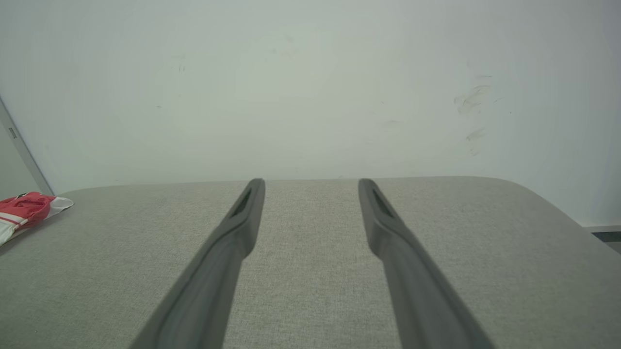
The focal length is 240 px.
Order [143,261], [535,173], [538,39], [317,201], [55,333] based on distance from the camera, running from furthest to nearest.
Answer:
[535,173]
[538,39]
[317,201]
[143,261]
[55,333]

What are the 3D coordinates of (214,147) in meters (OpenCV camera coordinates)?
(-0.287, -0.075, 0.718)

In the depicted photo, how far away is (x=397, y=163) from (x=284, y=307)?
1.769 ft

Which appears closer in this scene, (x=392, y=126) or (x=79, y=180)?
(x=392, y=126)

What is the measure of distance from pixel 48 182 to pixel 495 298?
1.372 m

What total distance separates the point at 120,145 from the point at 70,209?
346 mm

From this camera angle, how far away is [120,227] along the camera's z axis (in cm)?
38.3

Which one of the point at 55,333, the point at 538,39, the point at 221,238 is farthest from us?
the point at 538,39

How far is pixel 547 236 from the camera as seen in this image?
29.3 centimetres

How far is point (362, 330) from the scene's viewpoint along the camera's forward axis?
21.0 centimetres

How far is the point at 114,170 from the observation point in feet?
2.642

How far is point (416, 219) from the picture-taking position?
1.120ft

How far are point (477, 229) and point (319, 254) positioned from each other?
217mm

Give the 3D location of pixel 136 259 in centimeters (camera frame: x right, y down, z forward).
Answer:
(-23.2, 11.8, 31.0)

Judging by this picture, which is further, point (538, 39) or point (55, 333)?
point (538, 39)

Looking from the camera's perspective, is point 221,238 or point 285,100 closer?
point 221,238

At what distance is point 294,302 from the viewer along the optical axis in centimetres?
23.8

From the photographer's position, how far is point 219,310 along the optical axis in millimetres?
64

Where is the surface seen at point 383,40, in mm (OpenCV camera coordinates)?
(175, -309, 550)

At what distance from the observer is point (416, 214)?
0.350 metres

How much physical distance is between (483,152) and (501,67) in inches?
8.45

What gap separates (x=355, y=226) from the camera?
13.14 inches

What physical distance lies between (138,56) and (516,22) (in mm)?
943
